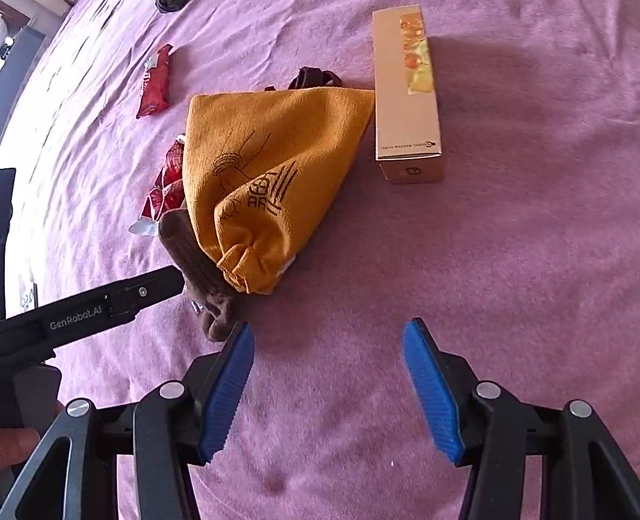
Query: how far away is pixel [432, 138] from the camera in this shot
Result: That's 0.152 m.
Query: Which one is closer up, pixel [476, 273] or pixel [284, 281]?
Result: Pixel [476, 273] is closer to the camera.
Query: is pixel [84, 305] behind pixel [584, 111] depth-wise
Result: no
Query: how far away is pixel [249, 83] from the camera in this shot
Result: Roughly 0.257 m.
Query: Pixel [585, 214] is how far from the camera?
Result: 0.147 m.
